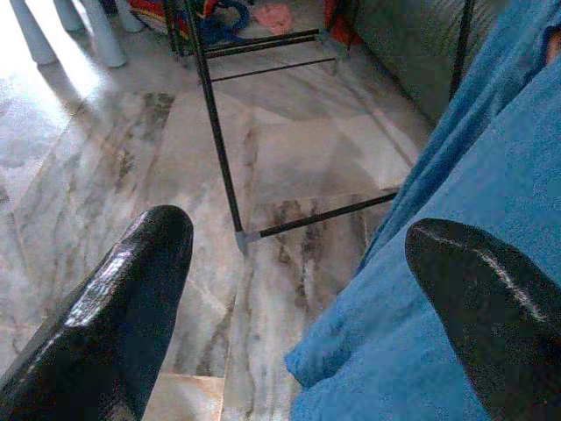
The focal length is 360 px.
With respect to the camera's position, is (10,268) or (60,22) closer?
(10,268)

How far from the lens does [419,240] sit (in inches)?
3.82

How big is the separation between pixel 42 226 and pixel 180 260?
0.971 metres

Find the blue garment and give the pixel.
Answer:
(407, 315)

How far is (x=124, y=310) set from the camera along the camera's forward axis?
61 millimetres

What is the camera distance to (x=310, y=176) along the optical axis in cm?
98.9

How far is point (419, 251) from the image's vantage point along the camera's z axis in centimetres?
9.7

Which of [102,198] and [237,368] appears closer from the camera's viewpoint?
[237,368]

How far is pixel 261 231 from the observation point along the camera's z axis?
0.838 m

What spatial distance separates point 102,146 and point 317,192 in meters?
0.635

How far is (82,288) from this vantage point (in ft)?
0.204

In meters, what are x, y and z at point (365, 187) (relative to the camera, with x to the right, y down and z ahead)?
(0.222, -0.063, 0.973)

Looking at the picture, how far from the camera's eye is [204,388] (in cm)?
68.7

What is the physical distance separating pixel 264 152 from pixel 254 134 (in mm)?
77

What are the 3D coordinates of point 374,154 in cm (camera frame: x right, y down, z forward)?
(26.3, -16.2, 103.9)

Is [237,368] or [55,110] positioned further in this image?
[55,110]

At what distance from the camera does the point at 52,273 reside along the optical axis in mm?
807

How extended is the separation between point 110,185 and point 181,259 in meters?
0.965
